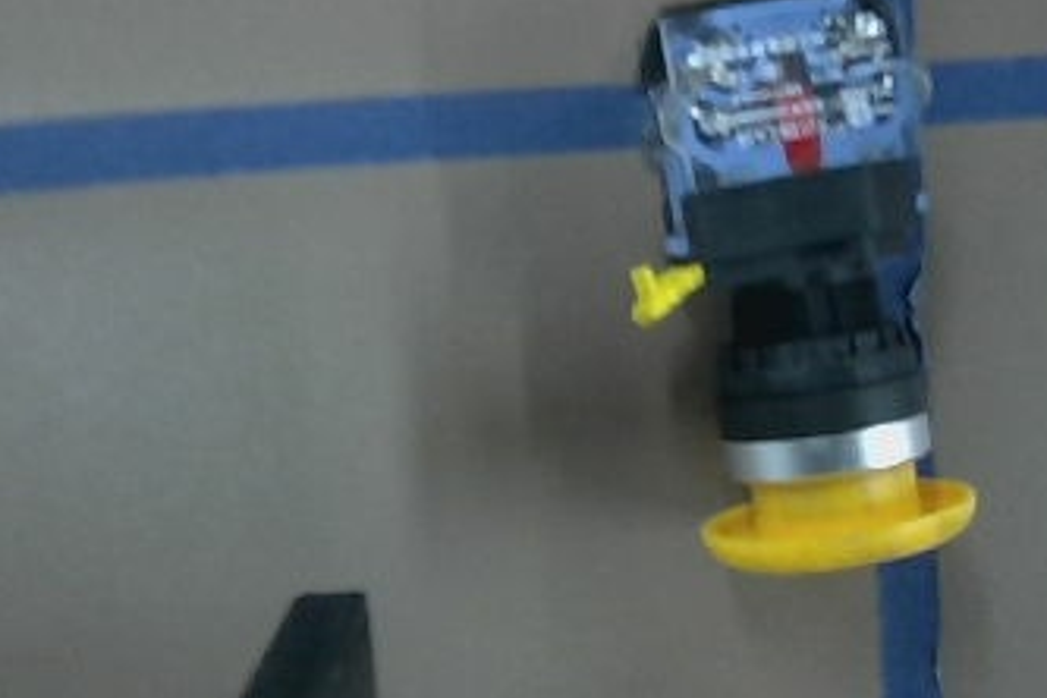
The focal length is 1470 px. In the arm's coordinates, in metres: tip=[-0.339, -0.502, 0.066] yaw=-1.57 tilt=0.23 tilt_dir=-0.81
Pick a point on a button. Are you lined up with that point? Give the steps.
Button: pixel (800, 312)
Going straight down, the gripper lands at: (676, 523)
Offset right in the image ≈ 0.013 m
Offset up in the image ≈ 0.034 m
Image right, in the arm's axes = (cos(yaw), sin(yaw)) = (cos(-1.57), sin(-1.57)) = (0.001, -1.000)
Image up, in the arm's axes = (-sin(yaw), cos(yaw)) = (1.000, 0.001)
Move = offset right × image right + offset up × image up = 0.013 × (0.001, -1.000) + 0.034 × (1.000, 0.001) = (0.034, -0.013) m
New position = tip + move = (-0.339, -0.502) + (0.034, -0.013) = (-0.305, -0.515) m
Distance to move = √(0.034² + (-0.013)²) = 0.036 m
Lined up (within 0.02 m)? 0.036 ≥ 0.02, so no
